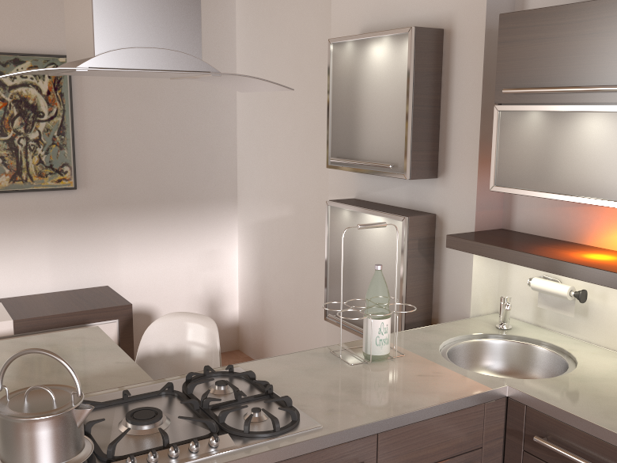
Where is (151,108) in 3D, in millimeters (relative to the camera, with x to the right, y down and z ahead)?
(-1008, -787, 4498)

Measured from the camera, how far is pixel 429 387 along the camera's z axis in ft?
6.93

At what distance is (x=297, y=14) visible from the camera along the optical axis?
4.04 metres

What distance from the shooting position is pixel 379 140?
117 inches

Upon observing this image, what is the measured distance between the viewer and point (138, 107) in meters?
4.45

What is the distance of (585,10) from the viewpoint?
2.08 m

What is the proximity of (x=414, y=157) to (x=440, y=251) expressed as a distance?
0.41m

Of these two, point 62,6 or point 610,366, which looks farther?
point 62,6

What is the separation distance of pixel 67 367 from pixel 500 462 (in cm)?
135

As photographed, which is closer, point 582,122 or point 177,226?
point 582,122

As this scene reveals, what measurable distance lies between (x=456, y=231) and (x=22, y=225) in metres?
2.67

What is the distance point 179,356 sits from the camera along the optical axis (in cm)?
303

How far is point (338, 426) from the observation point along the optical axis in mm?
1846

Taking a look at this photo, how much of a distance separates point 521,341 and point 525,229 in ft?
1.45

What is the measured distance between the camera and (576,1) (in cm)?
247

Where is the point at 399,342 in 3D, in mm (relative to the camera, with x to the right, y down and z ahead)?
(325, 398, 2520)

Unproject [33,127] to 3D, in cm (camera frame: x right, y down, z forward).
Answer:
(-162, -62, 413)

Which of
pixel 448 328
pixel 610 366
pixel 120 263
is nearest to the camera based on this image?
pixel 610 366

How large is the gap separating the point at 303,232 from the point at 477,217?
1.58 m

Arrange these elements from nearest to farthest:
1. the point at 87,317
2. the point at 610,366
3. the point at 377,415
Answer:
the point at 377,415
the point at 610,366
the point at 87,317

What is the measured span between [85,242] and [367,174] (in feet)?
6.63

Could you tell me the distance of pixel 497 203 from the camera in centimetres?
281

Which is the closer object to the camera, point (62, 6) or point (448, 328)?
point (448, 328)
